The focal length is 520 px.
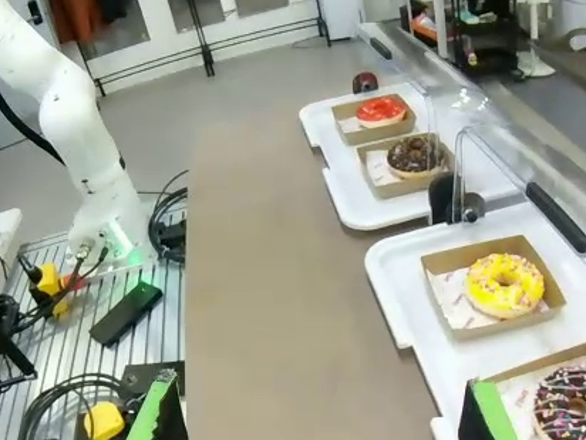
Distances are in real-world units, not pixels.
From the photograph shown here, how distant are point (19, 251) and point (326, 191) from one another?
82.4cm

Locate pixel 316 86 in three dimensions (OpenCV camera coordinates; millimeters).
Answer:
(151, -872, 3288)

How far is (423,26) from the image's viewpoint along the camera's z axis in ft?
11.147

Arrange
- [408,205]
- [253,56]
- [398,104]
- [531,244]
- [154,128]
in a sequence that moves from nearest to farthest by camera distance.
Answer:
[531,244] < [408,205] < [398,104] < [154,128] < [253,56]

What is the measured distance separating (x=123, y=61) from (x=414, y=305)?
13.300 feet

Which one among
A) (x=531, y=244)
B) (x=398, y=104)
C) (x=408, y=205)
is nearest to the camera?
(x=531, y=244)

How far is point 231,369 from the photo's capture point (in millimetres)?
600

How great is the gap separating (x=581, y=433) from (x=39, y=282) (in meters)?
0.941

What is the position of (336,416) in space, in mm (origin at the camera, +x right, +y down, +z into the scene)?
(46, 208, 520)

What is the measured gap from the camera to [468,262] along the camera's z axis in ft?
2.089

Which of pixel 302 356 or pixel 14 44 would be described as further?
pixel 14 44

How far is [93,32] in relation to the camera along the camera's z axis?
12.468 feet

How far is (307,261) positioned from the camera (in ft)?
2.386

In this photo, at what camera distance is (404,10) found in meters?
3.867

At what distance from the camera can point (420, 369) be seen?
1.782ft

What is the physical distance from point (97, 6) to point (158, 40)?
0.597 metres

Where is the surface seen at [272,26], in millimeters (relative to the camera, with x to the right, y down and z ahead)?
(-171, -1601, 4069)

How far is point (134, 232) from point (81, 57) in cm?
352.4

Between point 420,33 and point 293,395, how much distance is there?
3.454m

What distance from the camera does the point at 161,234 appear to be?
3.498 ft

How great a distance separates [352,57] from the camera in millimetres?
3611

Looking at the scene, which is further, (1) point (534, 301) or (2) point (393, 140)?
(2) point (393, 140)

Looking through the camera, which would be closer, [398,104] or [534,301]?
[534,301]
